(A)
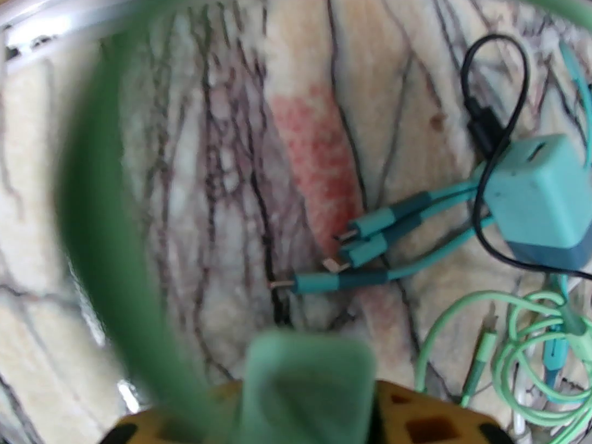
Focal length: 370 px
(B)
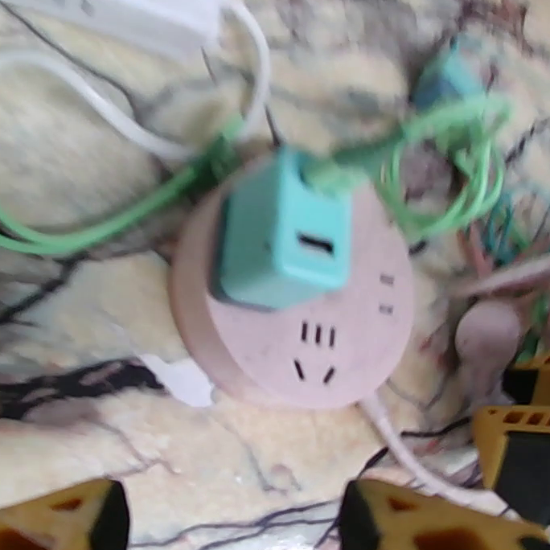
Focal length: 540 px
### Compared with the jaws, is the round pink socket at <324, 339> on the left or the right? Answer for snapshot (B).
Right, no doubt.

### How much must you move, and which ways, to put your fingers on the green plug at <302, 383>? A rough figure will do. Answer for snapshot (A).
Approximately 3 millimeters to the right, 19 millimeters up and 14 millimeters back.

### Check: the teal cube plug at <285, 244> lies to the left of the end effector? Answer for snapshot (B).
nope

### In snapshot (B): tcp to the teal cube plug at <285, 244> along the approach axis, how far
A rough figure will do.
Estimated 65 millimeters.

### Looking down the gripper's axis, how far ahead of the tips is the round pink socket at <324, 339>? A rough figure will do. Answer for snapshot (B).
Around 94 millimeters to go.

